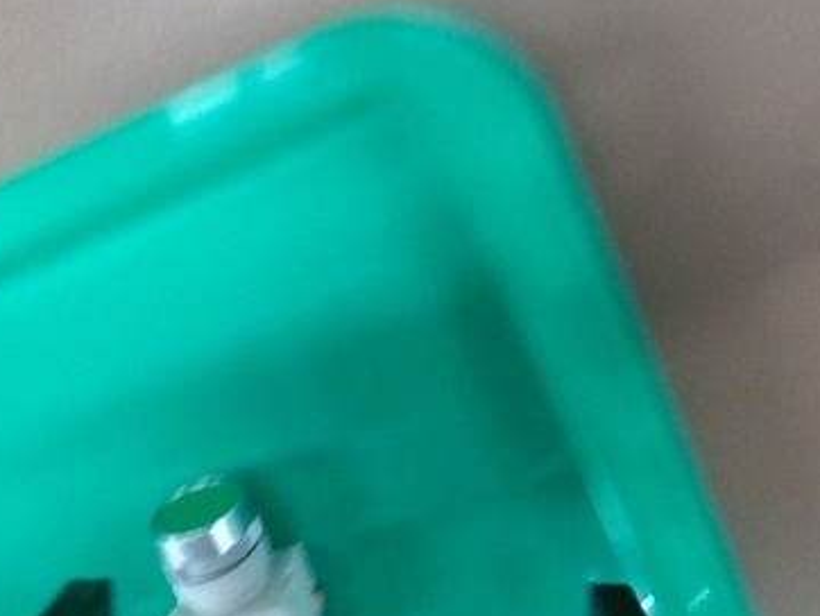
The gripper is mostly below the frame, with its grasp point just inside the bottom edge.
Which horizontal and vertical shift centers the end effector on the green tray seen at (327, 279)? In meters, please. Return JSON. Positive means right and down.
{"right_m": -0.011, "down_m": -0.056}
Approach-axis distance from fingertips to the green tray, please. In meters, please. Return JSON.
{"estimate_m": 0.070}
